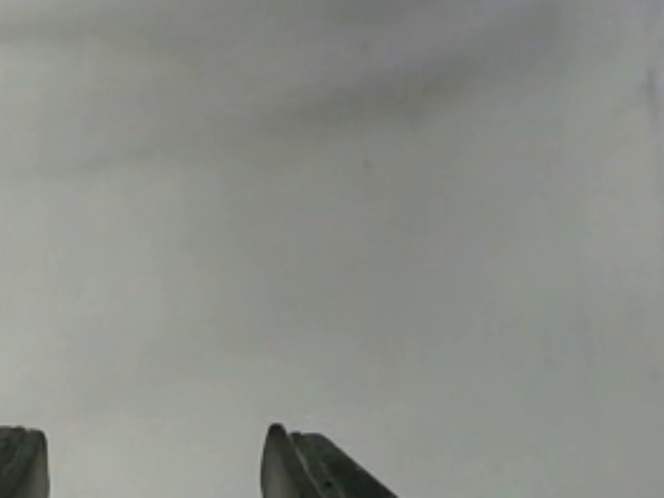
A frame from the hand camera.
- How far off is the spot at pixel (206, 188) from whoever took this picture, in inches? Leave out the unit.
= 8.6
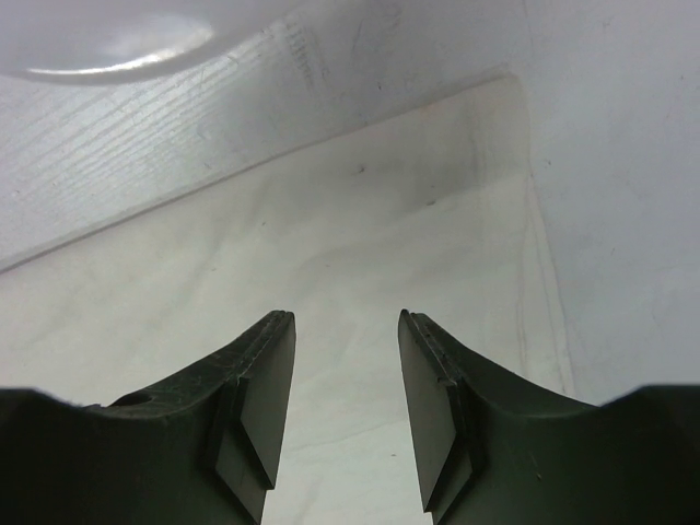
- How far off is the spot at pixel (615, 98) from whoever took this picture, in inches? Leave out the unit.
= 6.8
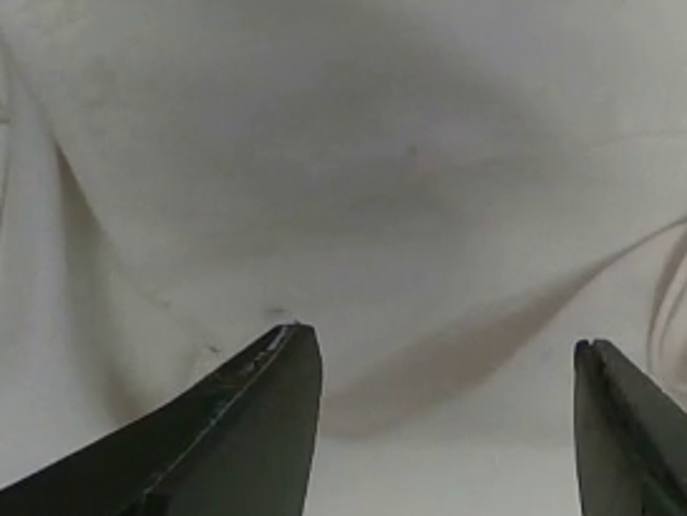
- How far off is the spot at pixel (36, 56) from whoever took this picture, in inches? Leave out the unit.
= 6.4
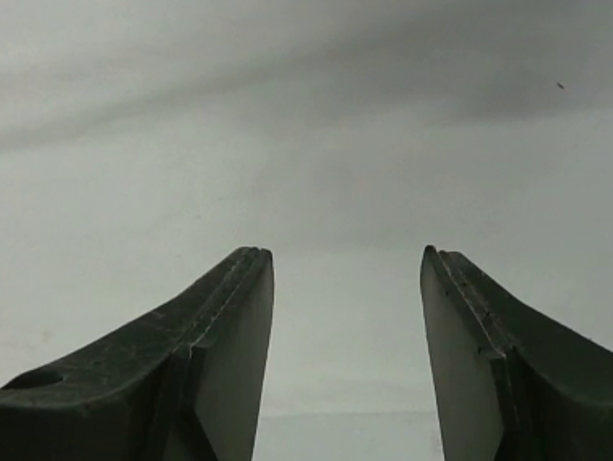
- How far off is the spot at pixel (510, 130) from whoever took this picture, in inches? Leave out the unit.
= 7.0
